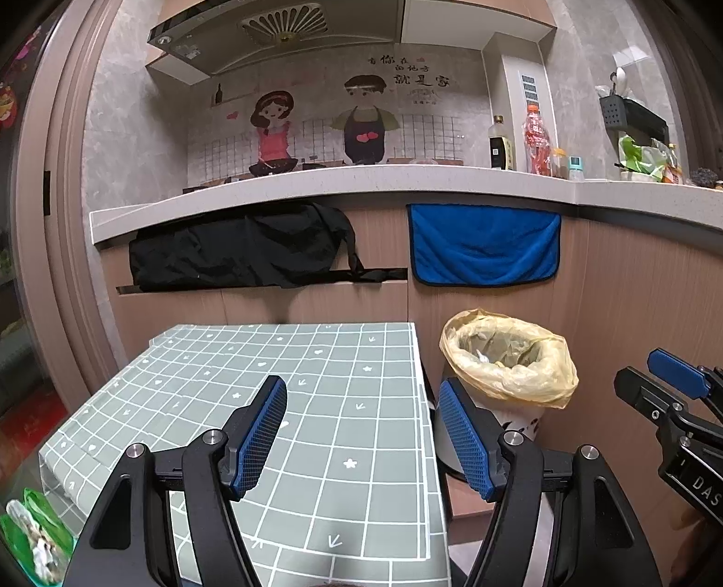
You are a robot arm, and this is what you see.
Q1. For the spot at pixel 485,124 and the spot at pixel 433,206, which is farther from the camera?
A1. the spot at pixel 485,124

Q2. the camera and the spot at pixel 500,457 more than 5 inches apart?
A2. no

Q3. Between the spot at pixel 433,206 and the spot at pixel 125,377, what's the distance?
A3. 28.2 inches

Q4. How long would a straight line from the spot at pixel 500,457 to the spot at pixel 220,507 be?
A4. 3.0 inches

Q5. Determine whether the spot at pixel 402,217 is positioned at a distance of less than 35 inches from the camera.
A5. yes

